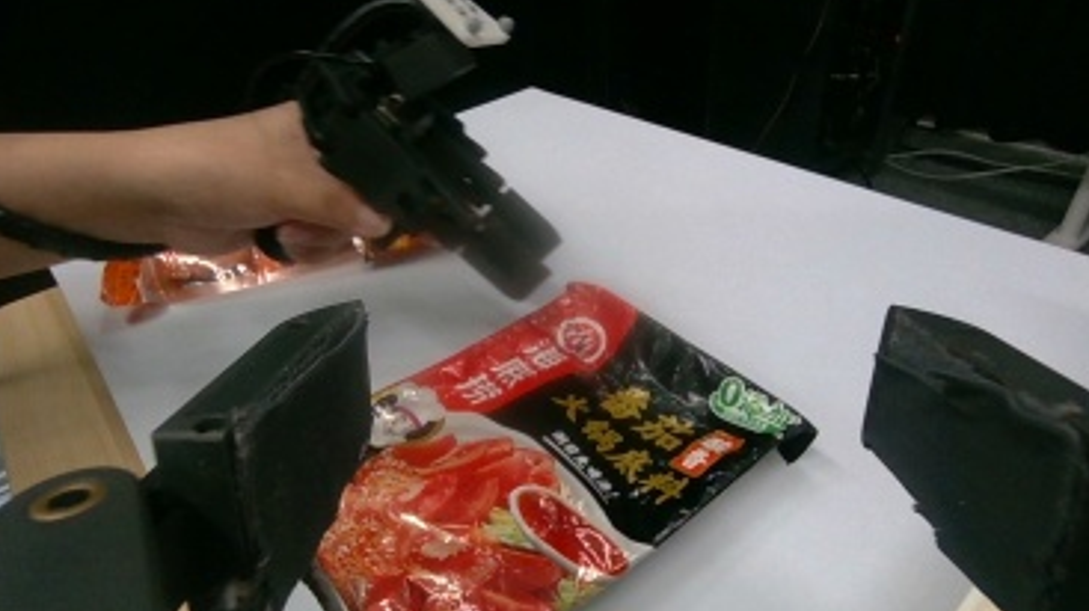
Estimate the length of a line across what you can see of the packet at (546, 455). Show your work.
True span ≈ 19.8 cm
Endpoints: (322, 601), (703, 354)
Span in the image = √((703 - 322)² + (601 - 354)²) = 454 px
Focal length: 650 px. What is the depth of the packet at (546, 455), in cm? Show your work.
Depth = focal length · true span / span in the image = 650 · 19.8 / 454 = 28.3 cm
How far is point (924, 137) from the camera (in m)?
1.998
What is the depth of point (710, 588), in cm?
24.9
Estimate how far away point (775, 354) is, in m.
0.354
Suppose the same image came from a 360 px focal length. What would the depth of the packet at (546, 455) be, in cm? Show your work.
Depth = focal length · true span / span in the image = 360 · 19.8 / 454 = 15.7 cm
